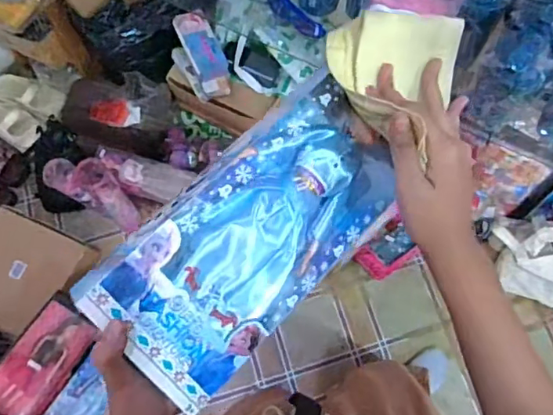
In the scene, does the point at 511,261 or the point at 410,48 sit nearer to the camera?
the point at 410,48

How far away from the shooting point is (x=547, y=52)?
729mm

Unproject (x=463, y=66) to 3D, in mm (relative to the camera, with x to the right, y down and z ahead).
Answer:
(303, -229, 862)

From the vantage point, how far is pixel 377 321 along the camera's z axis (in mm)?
1369

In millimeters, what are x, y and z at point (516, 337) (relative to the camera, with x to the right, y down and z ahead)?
(170, 92, 388)

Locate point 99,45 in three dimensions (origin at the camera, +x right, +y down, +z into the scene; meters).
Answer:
(-0.383, -0.351, 1.153)

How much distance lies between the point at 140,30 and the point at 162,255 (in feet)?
2.997

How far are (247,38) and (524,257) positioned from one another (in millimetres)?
814

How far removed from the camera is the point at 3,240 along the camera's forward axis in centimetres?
134.5

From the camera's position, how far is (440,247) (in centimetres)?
39.4

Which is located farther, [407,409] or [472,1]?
[472,1]

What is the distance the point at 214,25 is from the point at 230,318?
0.937 m

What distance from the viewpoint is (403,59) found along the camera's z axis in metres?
0.441

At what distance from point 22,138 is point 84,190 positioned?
15.66 inches

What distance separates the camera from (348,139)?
459mm

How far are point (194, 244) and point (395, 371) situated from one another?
0.499 meters

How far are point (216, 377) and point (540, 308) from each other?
1.189 m

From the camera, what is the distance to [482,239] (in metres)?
1.394

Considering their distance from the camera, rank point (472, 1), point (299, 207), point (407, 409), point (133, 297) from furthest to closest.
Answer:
1. point (472, 1)
2. point (407, 409)
3. point (299, 207)
4. point (133, 297)

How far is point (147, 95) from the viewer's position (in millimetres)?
1138

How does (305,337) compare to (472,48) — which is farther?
(305,337)

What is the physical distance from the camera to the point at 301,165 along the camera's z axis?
1.463ft

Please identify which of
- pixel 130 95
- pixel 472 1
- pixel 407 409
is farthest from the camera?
pixel 130 95
